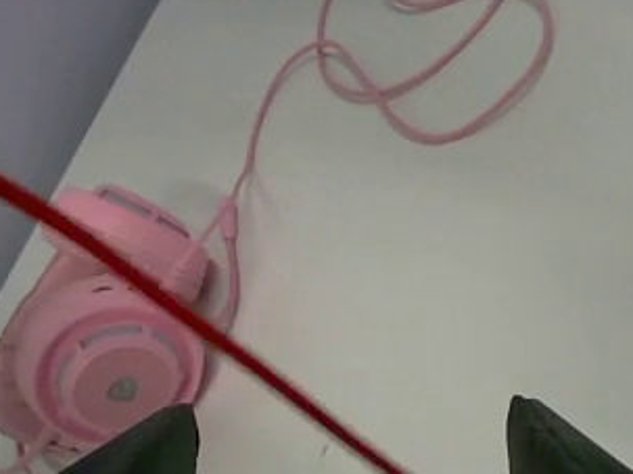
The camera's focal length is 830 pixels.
Which object has the greater depth, the surface at <278, 224> or the surface at <585, 205>? -> the surface at <278, 224>
Distance of the surface at <285, 103> from the lens (mm)? -> 579 millimeters
Distance from the surface at <506, 147> to the surface at <278, 224> (mm)? -> 160 millimeters
Could you check which is nearer to the camera, the surface at <184, 24> or the surface at <506, 147>? -> the surface at <506, 147>
Give me the range from the camera to the surface at <473, 391>. (Unit: mm) -> 376 millimeters
how far away is the surface at <473, 391> from the surface at <473, 366>
(Unit: mm) -> 13 millimeters
